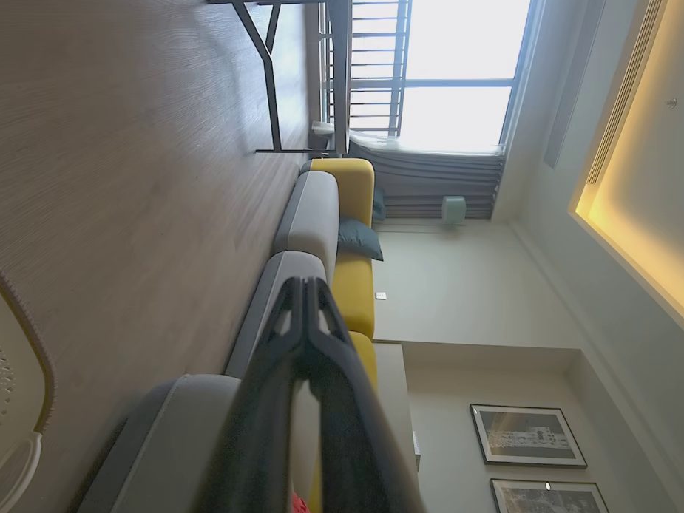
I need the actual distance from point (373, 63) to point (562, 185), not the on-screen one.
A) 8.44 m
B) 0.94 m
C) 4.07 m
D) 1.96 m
D

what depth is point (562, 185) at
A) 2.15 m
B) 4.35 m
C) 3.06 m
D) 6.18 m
C

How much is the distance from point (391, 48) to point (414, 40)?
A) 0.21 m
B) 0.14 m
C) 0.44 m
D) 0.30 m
A

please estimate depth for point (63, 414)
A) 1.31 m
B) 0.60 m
B

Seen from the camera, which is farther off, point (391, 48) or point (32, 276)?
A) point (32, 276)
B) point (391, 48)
B

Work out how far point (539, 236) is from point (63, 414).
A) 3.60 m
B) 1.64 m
A

